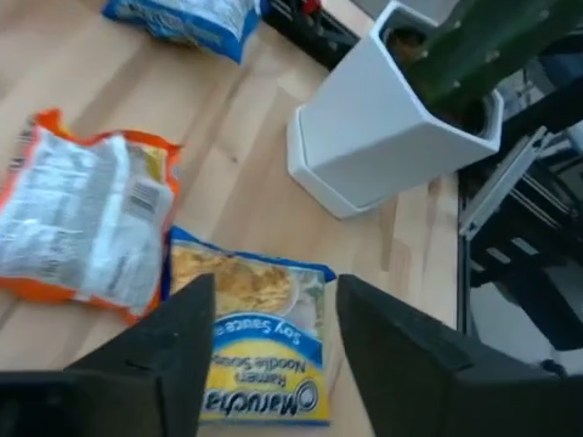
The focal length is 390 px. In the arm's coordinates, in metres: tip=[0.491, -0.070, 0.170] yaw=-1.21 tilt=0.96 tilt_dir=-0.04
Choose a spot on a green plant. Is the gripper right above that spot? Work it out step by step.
Green plant: pixel (447, 75)
Where the gripper would land: (123, 371)
Offset right in the picture ≈ 0.162 m
Offset up in the picture ≈ 0.190 m
Picture right, in the arm's axes = (cos(yaw), sin(yaw)) = (cos(-1.21), sin(-1.21)) = (0.353, -0.936)
Picture up, in the arm's axes = (-sin(yaw), cos(yaw)) = (0.936, 0.353)
Move = offset right × picture right + offset up × picture up = 0.162 × (0.353, -0.936) + 0.190 × (0.936, 0.353) = (0.235, -0.085) m
Goal = tip + move = (0.491, -0.070) + (0.235, -0.085) = (0.726, -0.155) m
Distance to move = √(0.235² + (-0.085)²) = 0.250 m
Lined up (within 0.02 m)? 0.250 ≥ 0.02, so no
